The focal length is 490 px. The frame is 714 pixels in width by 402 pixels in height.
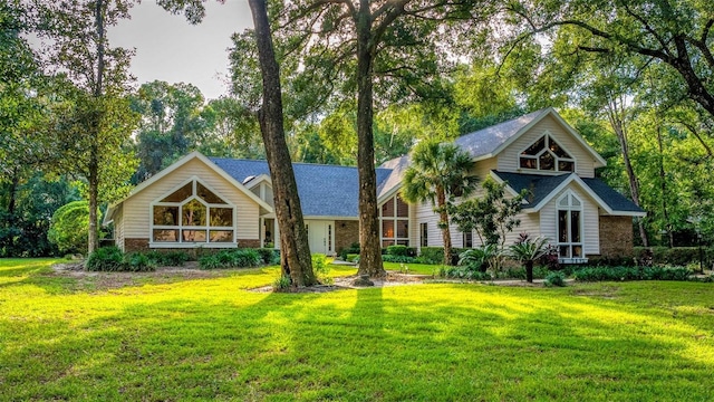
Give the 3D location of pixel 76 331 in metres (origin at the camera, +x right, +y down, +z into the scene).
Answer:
(-3.59, 1.66, 6.31)

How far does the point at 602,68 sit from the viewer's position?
1606 centimetres

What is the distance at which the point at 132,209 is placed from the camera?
66.6 feet

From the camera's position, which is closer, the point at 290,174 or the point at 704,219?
the point at 290,174

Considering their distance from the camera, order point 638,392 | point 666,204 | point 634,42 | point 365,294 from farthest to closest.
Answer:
point 666,204 > point 634,42 > point 365,294 > point 638,392

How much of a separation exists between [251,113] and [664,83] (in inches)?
535

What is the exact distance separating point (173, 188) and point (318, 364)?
57.6ft

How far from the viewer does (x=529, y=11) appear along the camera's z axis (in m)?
15.0

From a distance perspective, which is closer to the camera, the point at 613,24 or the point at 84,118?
the point at 613,24

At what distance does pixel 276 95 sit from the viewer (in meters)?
11.4

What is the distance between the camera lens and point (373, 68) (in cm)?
1636

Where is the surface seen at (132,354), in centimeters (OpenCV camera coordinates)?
(-241, 165, 529)

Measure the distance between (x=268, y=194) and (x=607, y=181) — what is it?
21.7 metres

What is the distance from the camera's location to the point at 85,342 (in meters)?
5.72

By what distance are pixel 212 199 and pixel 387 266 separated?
26.7ft

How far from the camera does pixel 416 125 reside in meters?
21.4

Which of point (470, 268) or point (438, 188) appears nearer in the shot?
point (470, 268)

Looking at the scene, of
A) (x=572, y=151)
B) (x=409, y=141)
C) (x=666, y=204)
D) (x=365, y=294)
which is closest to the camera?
(x=365, y=294)

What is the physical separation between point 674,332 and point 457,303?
10.8 feet

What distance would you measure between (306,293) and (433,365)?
5832mm

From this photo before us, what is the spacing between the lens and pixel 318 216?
88.1 ft

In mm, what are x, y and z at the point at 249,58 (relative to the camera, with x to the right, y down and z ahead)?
(-3513, -4642, 16078)

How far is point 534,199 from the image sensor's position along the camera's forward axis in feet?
62.4
